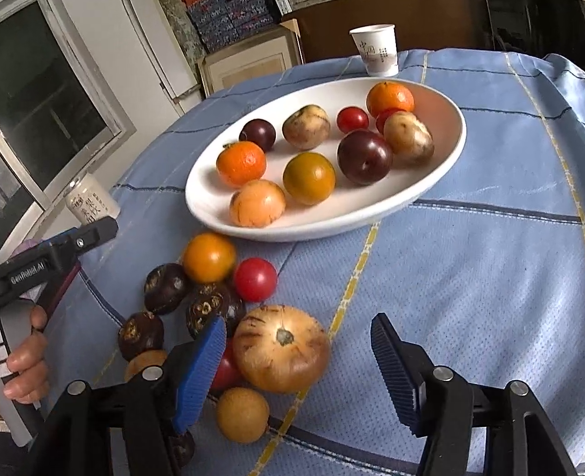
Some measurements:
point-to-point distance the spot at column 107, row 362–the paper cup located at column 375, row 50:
20.3 inches.
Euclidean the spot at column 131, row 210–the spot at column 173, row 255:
7.4 inches.
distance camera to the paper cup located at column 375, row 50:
13.7 inches.
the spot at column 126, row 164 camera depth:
48.5 inches.
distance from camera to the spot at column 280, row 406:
5.0 inches.
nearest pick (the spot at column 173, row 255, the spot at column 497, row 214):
The spot at column 497, row 214.
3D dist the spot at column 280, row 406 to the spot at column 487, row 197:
7.6 inches.
